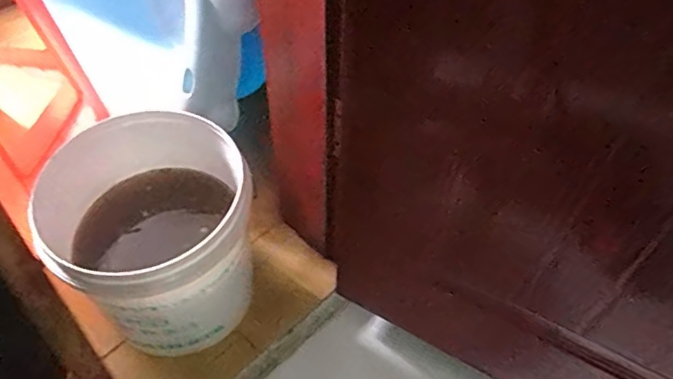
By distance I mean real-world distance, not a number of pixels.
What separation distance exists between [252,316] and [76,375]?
484 mm

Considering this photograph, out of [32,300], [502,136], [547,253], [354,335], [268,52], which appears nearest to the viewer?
[32,300]

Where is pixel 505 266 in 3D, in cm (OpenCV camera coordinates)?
(19.3, 8.8, 63.6)

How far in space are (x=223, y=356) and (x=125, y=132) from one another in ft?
1.152

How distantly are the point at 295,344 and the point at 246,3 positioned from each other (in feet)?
1.714

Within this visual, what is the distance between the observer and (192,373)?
79.0 cm

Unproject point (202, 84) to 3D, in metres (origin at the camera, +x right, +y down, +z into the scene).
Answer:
(-0.211, -0.166, 0.873)

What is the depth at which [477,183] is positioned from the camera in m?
0.594

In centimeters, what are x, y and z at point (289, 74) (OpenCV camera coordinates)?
(-5.8, -14.3, 69.0)

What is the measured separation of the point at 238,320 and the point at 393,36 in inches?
19.40

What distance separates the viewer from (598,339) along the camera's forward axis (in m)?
0.612

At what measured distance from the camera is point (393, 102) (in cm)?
59.1

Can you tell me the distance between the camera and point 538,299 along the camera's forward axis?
2.079 ft

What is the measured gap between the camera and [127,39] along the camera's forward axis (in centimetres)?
135.3

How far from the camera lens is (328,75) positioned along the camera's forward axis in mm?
632

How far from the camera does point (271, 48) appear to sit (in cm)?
69.5

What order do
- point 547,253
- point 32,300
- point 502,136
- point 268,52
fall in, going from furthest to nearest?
point 268,52, point 547,253, point 502,136, point 32,300

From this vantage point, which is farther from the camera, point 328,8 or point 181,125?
point 181,125

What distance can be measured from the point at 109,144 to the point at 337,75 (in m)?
0.370

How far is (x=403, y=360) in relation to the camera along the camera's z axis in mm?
873

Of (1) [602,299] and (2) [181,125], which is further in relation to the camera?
(2) [181,125]

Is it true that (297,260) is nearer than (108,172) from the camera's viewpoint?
No

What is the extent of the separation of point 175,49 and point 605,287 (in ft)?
3.663
